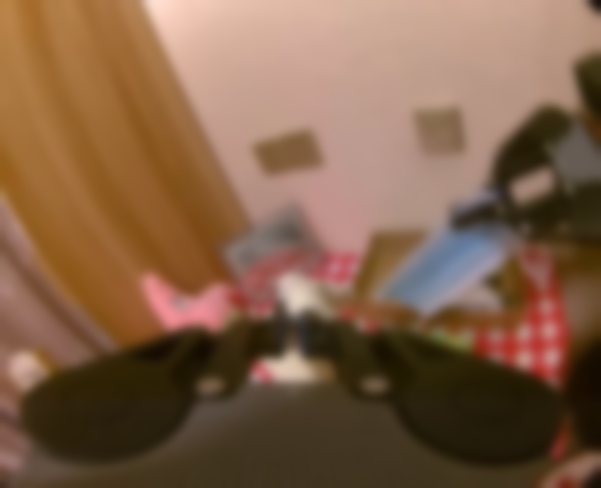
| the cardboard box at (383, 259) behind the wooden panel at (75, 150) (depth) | 9.4 inches |
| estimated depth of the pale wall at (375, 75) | 16.0 inches |
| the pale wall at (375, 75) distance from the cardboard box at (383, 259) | 16.2 inches |
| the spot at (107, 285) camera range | 18.9 inches |
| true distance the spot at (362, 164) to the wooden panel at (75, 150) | 22.6 inches |
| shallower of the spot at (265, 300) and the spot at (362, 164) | the spot at (362, 164) |
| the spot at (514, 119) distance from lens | 12.5 inches |
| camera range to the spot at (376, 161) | 20.2 inches |
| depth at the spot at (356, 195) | 23.2 inches |
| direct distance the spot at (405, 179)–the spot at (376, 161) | 2.6 inches |
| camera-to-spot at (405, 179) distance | 19.9 inches |
